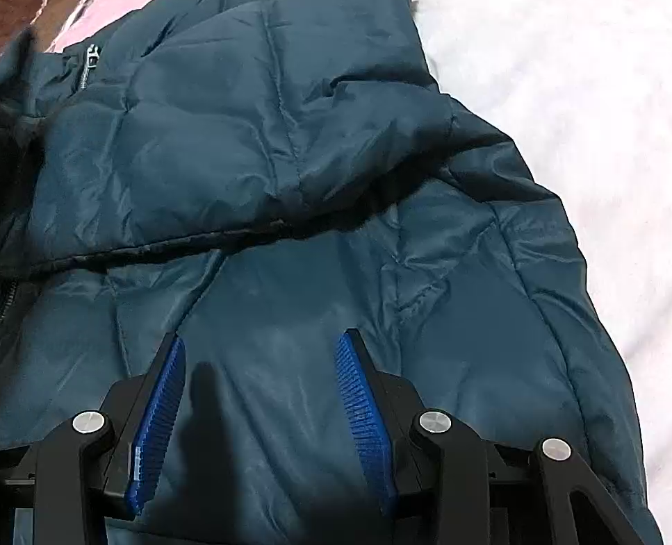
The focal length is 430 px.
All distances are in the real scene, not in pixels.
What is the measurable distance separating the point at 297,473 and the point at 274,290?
6.6 centimetres

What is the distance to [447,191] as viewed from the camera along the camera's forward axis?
16.3 centimetres

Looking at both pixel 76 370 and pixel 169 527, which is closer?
pixel 169 527

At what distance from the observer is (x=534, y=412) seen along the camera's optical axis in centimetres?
11.5

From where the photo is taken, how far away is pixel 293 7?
193 mm

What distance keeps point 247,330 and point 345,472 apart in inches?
2.35

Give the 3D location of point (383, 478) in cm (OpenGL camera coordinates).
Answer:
(1.0, -3.9, -7.4)

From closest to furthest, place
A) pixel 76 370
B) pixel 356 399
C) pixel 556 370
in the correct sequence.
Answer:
pixel 356 399 < pixel 556 370 < pixel 76 370

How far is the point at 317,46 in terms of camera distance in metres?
0.18

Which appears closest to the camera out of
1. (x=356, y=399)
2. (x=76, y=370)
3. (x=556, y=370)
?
(x=356, y=399)

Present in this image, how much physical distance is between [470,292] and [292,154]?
0.08 meters

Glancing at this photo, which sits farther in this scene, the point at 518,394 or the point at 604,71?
the point at 604,71

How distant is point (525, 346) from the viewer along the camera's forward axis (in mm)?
127

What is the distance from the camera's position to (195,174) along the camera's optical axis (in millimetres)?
152

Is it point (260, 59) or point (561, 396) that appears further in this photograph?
point (260, 59)

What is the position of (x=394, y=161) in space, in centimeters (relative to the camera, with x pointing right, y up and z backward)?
(2.3, 4.1, -15.6)

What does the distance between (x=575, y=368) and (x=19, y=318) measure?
244 mm

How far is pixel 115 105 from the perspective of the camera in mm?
174

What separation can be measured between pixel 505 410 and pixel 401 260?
6.5 cm

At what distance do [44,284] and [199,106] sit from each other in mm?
122

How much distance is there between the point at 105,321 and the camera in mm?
162

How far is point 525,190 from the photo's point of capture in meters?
0.15

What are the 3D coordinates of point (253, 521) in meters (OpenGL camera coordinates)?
(-0.022, -0.077, -0.112)
